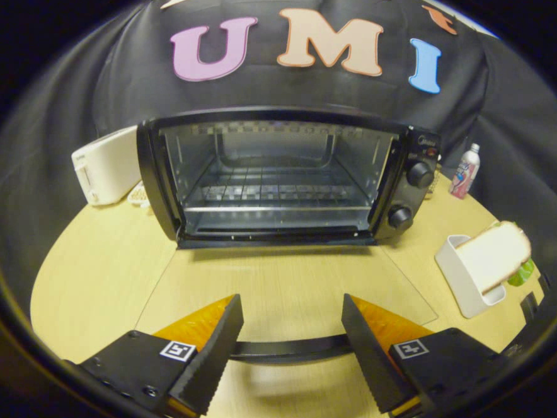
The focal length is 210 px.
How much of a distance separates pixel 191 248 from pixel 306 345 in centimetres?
18.3

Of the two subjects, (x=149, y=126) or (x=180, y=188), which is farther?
(x=180, y=188)

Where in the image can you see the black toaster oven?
(284, 171)

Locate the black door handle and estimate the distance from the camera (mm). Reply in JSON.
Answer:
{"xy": [292, 349], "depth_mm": 135}

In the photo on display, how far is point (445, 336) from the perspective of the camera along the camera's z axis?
0.170 feet

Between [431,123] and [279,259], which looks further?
[431,123]

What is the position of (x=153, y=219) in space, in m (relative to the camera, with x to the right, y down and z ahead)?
(-0.221, 0.017, 0.316)

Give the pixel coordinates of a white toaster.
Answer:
(106, 166)

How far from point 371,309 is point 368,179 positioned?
202 millimetres

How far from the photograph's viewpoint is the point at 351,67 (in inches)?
18.63

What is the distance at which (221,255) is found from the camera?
253 mm

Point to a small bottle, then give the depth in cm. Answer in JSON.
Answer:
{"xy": [464, 171], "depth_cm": 41.0}

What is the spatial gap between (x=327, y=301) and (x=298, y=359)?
0.279ft

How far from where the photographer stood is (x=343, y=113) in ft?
0.552

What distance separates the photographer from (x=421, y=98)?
1.710 feet

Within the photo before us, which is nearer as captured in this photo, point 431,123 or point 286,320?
point 286,320

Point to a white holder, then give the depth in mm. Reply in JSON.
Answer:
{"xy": [459, 276], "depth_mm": 190}

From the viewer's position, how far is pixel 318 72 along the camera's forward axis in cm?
49.4

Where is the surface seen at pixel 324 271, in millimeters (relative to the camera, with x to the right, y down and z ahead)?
(56, 87, 237)

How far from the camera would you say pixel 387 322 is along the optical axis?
0.088 m

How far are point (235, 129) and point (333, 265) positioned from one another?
0.209 m

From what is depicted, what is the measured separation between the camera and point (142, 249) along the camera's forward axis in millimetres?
256
